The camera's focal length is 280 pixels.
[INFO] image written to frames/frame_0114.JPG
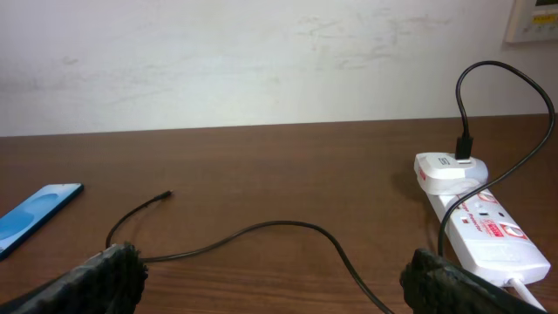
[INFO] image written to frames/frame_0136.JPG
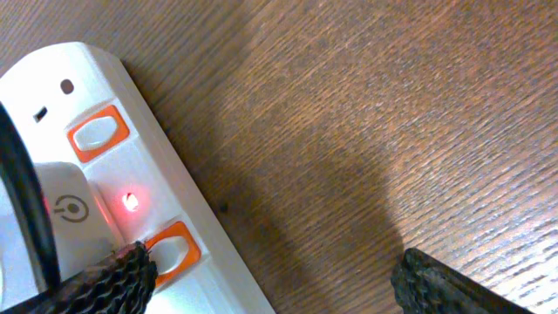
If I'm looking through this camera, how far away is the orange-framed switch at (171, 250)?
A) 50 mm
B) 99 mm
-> B) 99 mm
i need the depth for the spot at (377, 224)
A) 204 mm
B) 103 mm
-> B) 103 mm
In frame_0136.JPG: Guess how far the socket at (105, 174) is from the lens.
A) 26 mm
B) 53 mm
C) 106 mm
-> C) 106 mm
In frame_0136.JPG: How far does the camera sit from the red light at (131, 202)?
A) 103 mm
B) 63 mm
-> A) 103 mm
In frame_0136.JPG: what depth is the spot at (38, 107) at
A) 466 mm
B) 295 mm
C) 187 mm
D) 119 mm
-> D) 119 mm
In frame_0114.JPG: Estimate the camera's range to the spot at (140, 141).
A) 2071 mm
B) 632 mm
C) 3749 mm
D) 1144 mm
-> B) 632 mm
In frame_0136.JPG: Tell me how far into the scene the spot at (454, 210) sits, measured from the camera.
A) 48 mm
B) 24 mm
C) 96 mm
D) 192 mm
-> C) 96 mm
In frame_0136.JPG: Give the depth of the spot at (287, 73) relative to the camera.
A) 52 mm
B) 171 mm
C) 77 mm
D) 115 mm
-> D) 115 mm
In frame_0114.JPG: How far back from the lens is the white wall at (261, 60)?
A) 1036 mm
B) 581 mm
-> B) 581 mm
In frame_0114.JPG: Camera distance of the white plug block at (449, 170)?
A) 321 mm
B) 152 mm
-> A) 321 mm
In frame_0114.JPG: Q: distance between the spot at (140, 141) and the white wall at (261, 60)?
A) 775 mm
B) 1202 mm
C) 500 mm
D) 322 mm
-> D) 322 mm
